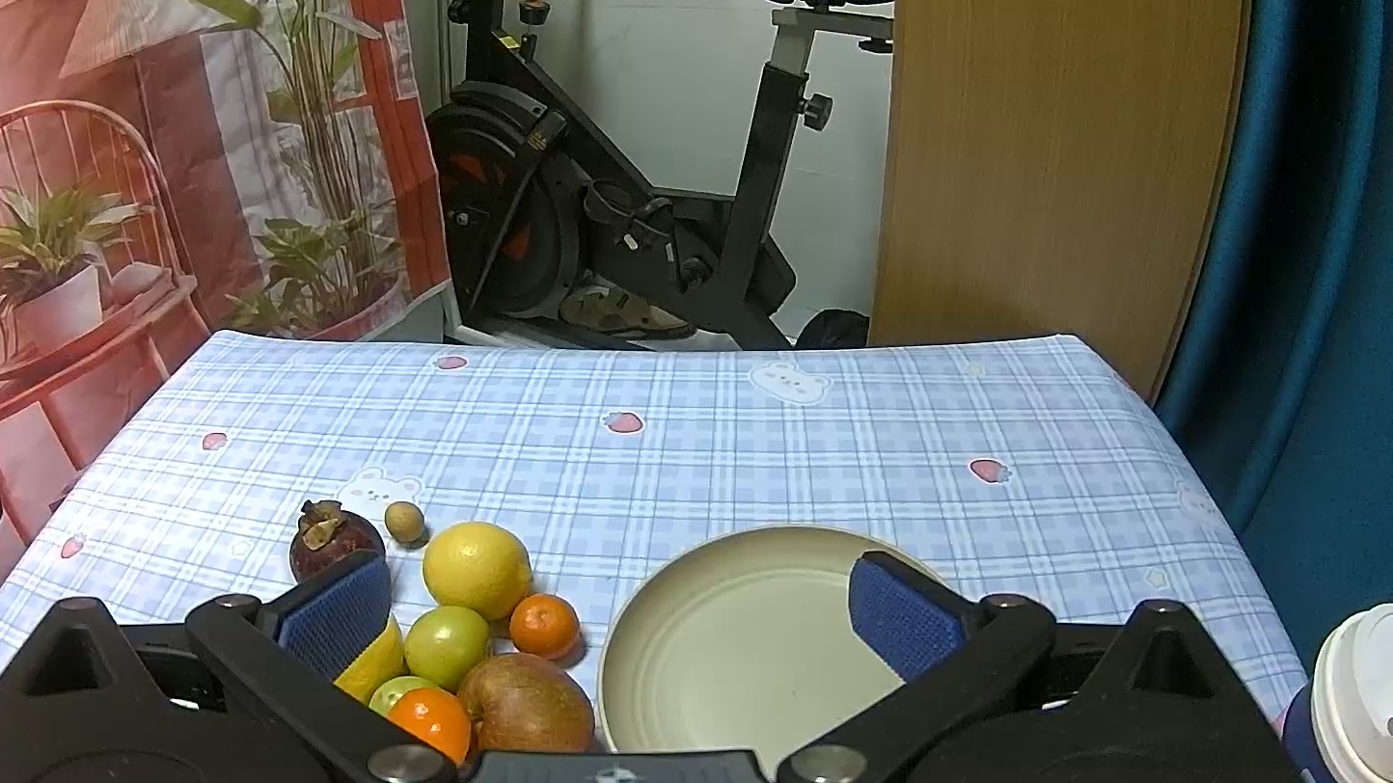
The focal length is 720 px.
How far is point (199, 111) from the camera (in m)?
0.875
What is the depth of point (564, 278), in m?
1.389
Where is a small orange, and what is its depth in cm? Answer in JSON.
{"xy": [547, 627], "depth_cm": 34.2}
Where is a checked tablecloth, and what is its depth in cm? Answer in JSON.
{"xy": [719, 439], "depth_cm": 48.9}
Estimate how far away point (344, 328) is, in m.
1.211
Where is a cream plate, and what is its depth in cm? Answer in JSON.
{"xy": [719, 641], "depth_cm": 34.9}
